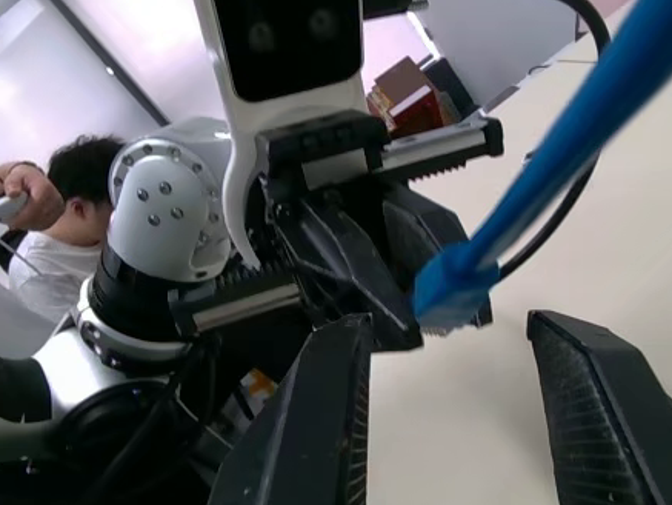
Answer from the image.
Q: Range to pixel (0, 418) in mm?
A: 311
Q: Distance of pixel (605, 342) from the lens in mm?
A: 77
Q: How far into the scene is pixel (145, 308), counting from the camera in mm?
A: 299
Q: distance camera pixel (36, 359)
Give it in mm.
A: 343
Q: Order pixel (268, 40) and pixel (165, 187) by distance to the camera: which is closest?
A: pixel (268, 40)
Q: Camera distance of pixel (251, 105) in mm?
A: 177
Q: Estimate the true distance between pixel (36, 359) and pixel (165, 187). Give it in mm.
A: 147
